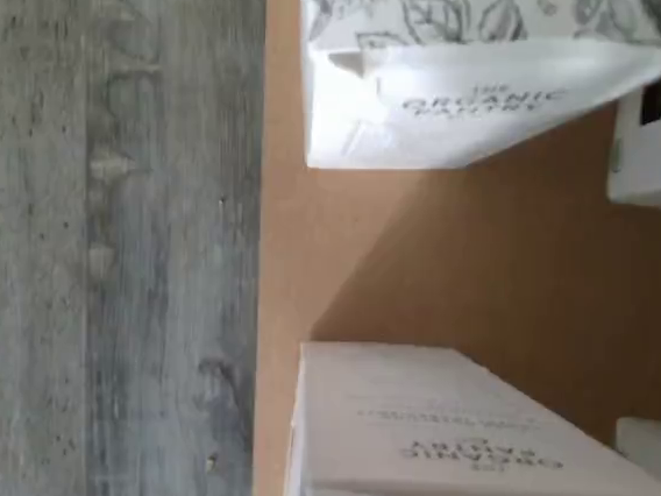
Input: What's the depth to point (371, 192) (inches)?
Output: about 11.6 inches
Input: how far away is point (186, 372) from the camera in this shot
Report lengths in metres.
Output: about 0.364 metres
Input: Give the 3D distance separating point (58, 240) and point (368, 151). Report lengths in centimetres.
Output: about 19.9 centimetres
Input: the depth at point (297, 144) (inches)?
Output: about 11.5 inches
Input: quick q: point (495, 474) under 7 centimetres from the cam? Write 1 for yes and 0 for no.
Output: 0
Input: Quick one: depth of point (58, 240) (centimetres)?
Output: about 35.8 centimetres
